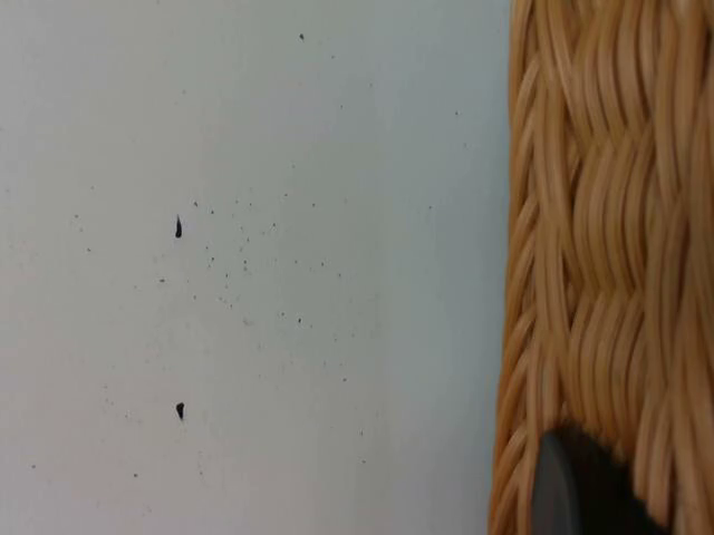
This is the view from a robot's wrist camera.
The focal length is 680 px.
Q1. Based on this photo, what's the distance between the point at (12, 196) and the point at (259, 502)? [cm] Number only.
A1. 12.0

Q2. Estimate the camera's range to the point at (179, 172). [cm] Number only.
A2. 21.3

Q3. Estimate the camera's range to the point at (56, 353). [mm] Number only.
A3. 197

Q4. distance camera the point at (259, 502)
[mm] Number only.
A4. 225

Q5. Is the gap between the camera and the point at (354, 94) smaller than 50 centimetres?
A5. yes

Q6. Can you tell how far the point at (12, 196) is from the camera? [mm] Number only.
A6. 190

